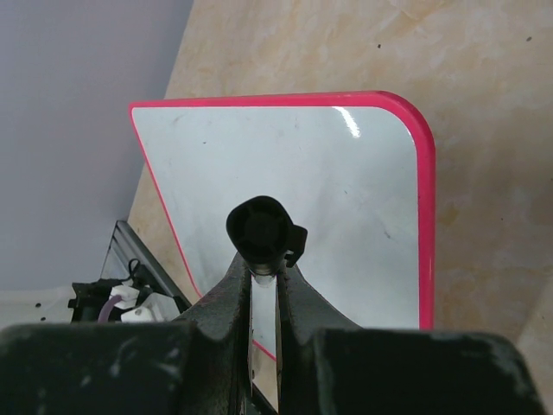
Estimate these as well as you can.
Operator: Work out how far point <280, 120> is from the camera's viewpoint.
a) 0.860 m
b) 0.103 m
c) 0.424 m
d) 0.209 m
Robot: d
Operator: Is the distance from the camera to point <99, 81> greater than the distance to point <477, 120>?
a) No
b) Yes
Robot: b
Operator: Estimate how far point <246, 62> lies from point <238, 222> in the physical scene.
a) 0.520 m
b) 0.284 m
Robot: a
